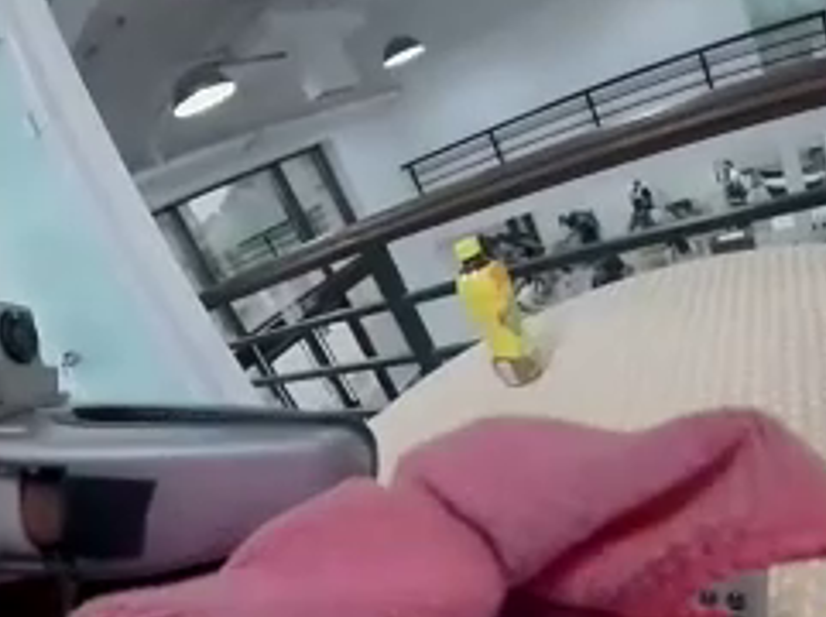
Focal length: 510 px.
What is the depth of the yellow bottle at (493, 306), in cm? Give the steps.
Physical size ≈ 24.9 cm
Edges: (460, 239), (529, 377)
Size in the image = √((529 - 460)² + (377 - 239)²) = 154 px
Distance from the camera = focal length × physical size / size in the image = 510 × 24.9 / 154 = 82.5 cm
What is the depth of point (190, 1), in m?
4.96
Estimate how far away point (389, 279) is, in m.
1.78
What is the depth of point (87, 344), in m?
2.35
